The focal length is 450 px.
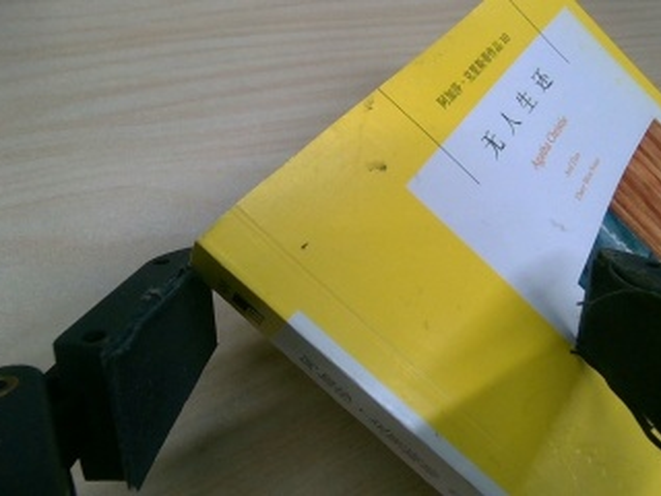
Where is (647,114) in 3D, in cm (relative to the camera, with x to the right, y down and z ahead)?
(10.1, -4.2, 13.6)

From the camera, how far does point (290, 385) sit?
12.4cm

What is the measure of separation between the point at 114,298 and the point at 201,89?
0.336 feet

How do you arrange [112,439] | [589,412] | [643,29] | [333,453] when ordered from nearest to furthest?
[112,439], [589,412], [333,453], [643,29]

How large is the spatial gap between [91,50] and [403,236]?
123 millimetres

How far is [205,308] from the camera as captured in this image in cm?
8.6

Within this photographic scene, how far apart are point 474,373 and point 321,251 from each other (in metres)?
0.036

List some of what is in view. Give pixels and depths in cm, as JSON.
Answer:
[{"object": "yellow paperback", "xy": [457, 269], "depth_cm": 8.7}]

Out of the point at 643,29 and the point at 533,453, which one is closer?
the point at 533,453

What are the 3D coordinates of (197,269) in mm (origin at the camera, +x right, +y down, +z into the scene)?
(-23, 4, 80)

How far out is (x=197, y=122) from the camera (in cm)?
14.8

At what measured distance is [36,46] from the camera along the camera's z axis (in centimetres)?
13.9

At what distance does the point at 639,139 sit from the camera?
0.421 ft

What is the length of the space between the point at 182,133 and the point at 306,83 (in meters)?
0.054

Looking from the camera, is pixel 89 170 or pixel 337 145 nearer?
pixel 337 145

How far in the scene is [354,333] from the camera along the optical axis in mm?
76

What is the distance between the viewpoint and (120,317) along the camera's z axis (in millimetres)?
67

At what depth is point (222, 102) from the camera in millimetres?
154
